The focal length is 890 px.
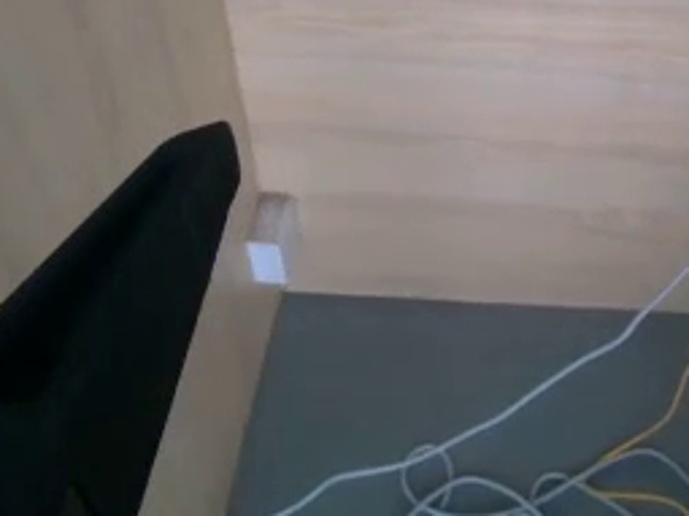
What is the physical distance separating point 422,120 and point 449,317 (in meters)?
0.308

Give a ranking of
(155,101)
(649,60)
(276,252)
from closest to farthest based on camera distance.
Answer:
(155,101), (649,60), (276,252)

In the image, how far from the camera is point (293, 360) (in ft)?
3.675

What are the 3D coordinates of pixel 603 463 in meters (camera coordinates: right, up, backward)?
(0.294, -0.235, -0.996)

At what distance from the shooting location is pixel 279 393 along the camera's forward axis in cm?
110.1

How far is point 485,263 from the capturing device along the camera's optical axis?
3.495 ft

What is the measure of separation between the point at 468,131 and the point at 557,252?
0.708 feet

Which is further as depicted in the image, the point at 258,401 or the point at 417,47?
the point at 258,401

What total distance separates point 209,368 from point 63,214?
355 mm

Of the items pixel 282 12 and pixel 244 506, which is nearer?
pixel 282 12

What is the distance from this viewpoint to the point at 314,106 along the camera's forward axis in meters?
0.910

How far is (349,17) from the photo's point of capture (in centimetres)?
82.2

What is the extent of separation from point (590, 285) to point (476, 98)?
32.4cm

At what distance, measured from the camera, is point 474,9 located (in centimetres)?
79.7

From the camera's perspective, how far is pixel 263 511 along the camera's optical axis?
1031 mm

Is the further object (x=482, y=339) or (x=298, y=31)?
(x=482, y=339)

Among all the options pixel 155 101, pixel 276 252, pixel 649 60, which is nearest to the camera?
pixel 155 101

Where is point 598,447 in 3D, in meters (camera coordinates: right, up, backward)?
(0.292, -0.219, -1.007)

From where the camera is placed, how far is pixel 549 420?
1034 millimetres

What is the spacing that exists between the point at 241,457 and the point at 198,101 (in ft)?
1.474

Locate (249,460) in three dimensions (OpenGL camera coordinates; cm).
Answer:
(-9.7, -22.7, -106.3)

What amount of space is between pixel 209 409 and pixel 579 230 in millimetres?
438

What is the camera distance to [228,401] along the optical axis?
3.282ft
